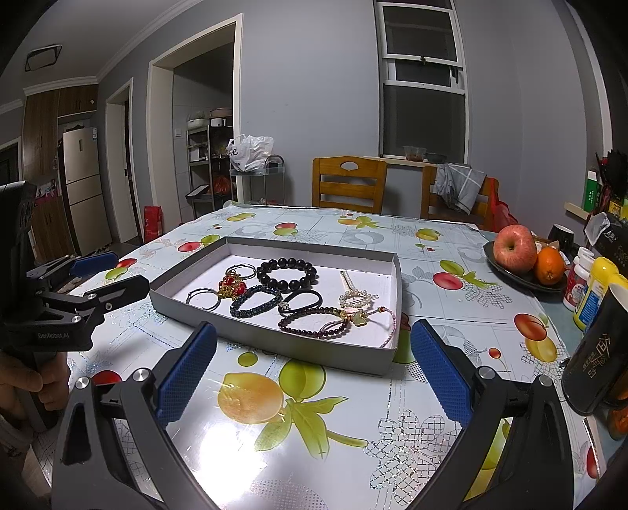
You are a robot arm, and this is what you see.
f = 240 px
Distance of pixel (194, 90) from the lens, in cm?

about 204.5cm

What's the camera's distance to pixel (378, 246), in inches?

about 18.3in

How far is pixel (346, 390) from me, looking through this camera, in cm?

about 18.1cm

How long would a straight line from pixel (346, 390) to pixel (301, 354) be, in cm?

about 5.1cm

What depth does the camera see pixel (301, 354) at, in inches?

about 8.0in

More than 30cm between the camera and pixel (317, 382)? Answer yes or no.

no

